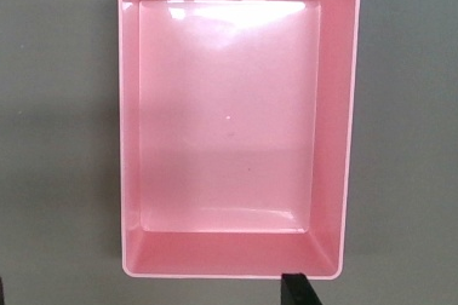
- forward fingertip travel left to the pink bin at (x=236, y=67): 42.1 cm
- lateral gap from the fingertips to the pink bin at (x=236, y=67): right: 9.2 cm
